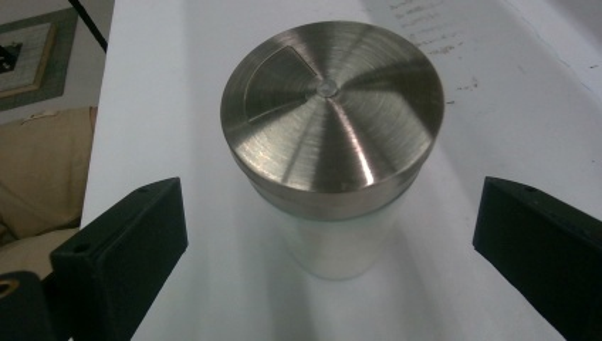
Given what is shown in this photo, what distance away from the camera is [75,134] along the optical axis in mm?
419

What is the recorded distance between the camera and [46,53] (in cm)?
137.7

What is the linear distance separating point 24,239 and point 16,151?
11.5 centimetres

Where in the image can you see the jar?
[334, 240]

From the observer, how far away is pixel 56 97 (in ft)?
4.147

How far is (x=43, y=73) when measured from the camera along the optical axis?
134.4cm

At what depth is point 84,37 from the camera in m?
1.441

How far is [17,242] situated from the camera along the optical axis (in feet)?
1.290

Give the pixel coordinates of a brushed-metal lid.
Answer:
[332,118]

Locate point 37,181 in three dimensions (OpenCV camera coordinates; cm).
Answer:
(-34.7, 1.5, 40.4)

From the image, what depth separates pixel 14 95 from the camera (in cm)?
129.0

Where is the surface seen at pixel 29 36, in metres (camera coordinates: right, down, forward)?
(-1.267, -0.625, 1.434)

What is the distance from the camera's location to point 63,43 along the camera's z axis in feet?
4.712
